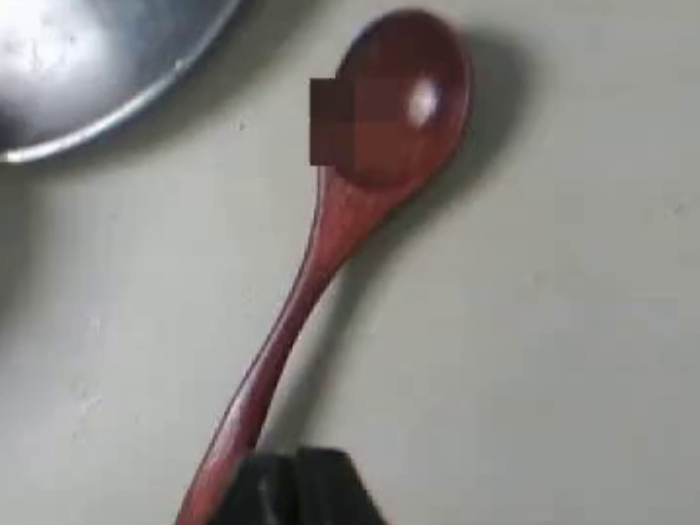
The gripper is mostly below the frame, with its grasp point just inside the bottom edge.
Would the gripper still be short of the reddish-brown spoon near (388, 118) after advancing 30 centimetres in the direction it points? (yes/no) No
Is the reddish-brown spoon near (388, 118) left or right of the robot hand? Right, judging by the image.
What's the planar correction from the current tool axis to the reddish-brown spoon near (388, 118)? It's 2.5 centimetres to the right and 2.1 centimetres up in the gripper's frame.
